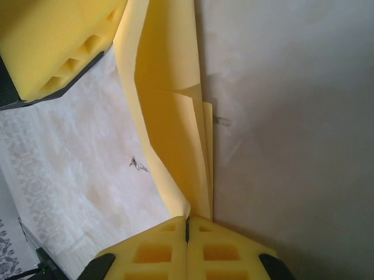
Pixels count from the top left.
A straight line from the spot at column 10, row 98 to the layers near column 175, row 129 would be 6.8 cm long.
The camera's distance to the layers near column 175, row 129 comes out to 8.1 cm.
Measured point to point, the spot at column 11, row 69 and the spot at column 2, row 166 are 59.2 cm apart.
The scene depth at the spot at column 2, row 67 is 8.6 cm.
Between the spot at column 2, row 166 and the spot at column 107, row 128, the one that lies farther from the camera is the spot at column 2, row 166.
